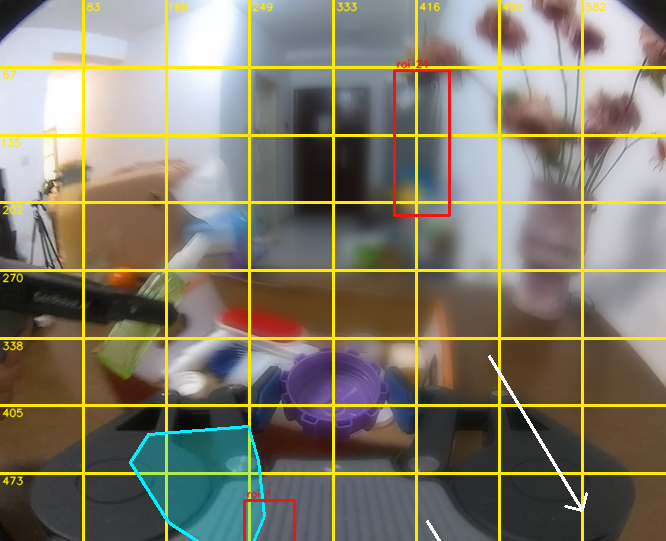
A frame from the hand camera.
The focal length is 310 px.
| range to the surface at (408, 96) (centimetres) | 238.1 |
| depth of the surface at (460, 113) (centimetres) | 172.5 |
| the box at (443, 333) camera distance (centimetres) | 29.2 |
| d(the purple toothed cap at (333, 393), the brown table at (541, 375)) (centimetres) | 33.7 |
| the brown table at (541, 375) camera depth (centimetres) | 33.1 |
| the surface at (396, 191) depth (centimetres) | 266.7 |
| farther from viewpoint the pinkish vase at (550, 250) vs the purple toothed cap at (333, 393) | pinkish vase |
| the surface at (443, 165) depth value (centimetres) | 233.7 |
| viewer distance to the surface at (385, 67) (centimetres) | 355.0 |
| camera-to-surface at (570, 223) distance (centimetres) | 37.0 |
